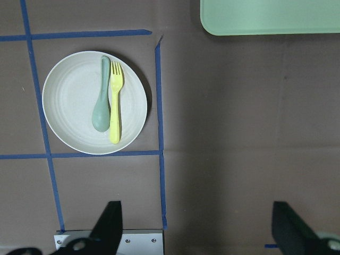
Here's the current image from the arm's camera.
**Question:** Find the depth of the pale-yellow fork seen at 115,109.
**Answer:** Roughly 48.9 cm

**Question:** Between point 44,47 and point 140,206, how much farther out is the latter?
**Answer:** Roughly 9.8 cm

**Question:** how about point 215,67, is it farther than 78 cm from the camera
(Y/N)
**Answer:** N

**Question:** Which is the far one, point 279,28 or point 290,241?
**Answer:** Point 279,28

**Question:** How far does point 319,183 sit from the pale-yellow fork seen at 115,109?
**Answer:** Roughly 46.8 cm

